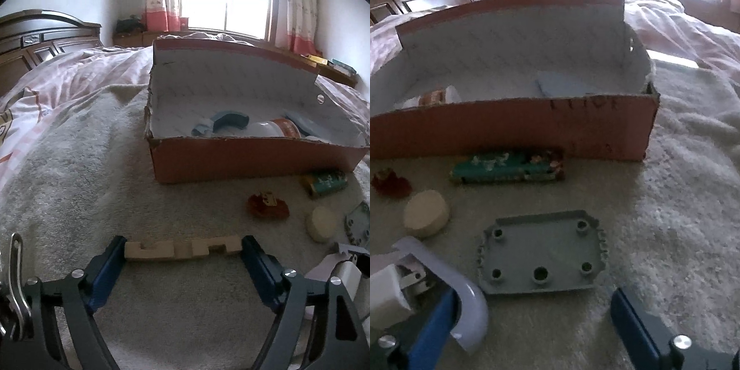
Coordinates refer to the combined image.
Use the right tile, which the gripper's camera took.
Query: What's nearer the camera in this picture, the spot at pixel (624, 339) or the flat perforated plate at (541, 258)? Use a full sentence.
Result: Of the two, the spot at pixel (624, 339) and the flat perforated plate at (541, 258), the one nearest the camera is the spot at pixel (624, 339).
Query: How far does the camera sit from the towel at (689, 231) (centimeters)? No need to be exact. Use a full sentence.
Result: Seen from the camera, the towel at (689, 231) lies at a depth of 14cm.
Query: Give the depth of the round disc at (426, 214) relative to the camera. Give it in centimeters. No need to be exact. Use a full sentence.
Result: The round disc at (426, 214) lies at roughly 14cm from the camera.
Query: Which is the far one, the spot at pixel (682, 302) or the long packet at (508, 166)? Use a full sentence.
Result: Seen from the camera, of the spot at pixel (682, 302) and the long packet at (508, 166) the further one is the long packet at (508, 166).
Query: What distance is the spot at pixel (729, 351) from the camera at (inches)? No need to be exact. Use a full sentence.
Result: The estimated depth of the spot at pixel (729, 351) from the camera is 3in.
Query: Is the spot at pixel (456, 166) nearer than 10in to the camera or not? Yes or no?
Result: yes
